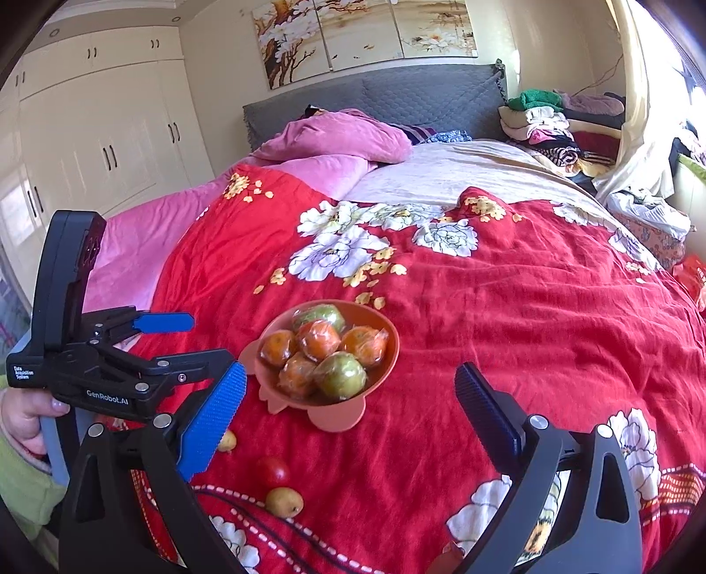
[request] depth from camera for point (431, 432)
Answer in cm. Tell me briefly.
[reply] Depth: 17.2 centimetres.
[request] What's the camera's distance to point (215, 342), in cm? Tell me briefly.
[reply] I'd estimate 31.1 centimetres.
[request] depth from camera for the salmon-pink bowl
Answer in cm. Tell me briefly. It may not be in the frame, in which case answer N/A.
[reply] That's 23.8 centimetres.
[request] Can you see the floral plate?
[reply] Nope.
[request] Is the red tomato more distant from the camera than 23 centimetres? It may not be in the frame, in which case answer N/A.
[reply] Nope.
